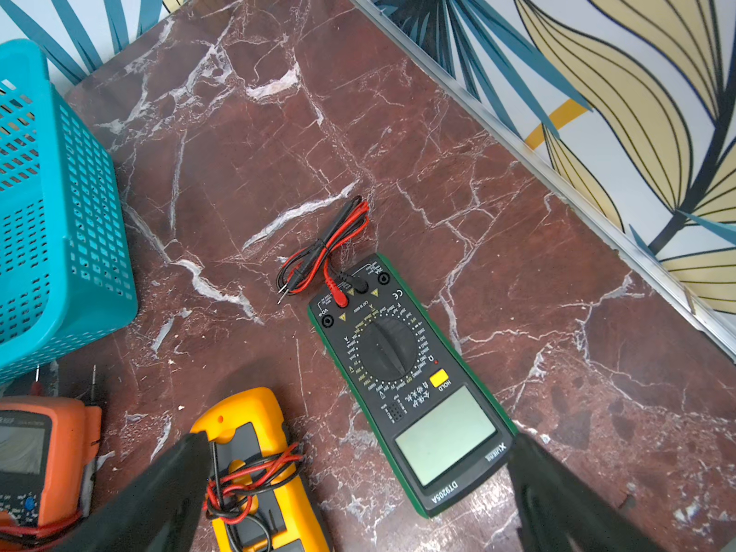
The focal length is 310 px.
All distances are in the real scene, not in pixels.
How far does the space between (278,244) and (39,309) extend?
10.26 inches

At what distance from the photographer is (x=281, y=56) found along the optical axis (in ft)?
1.153

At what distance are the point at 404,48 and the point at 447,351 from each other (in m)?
0.301

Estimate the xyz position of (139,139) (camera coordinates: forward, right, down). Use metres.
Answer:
(0.346, -0.267, -0.148)

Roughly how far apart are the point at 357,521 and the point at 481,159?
1.005 ft

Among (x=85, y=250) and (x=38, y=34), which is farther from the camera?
(x=38, y=34)

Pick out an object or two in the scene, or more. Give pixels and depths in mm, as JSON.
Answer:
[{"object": "yellow multimeter", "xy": [253, 478], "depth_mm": 217}]

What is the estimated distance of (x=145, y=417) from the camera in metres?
0.274

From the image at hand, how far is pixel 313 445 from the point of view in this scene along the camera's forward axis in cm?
25.6

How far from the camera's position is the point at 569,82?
0.264 metres

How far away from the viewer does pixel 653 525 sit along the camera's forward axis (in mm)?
223

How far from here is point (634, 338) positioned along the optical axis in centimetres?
25.0

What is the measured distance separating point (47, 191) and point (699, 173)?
1.519ft

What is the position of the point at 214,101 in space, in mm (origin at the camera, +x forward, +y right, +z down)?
(347, -178, -188)

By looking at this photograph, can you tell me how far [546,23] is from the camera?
0.815 feet

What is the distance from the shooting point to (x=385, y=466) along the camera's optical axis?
0.247 m

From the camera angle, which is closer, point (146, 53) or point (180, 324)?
point (180, 324)

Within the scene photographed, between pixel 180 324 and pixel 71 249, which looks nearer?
pixel 71 249
